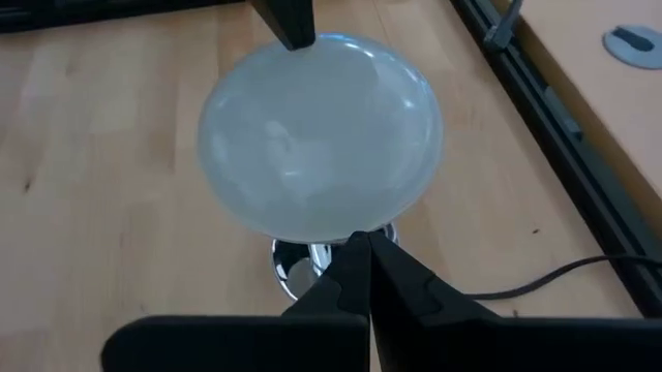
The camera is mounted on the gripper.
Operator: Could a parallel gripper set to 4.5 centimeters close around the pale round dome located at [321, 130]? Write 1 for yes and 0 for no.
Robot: 0
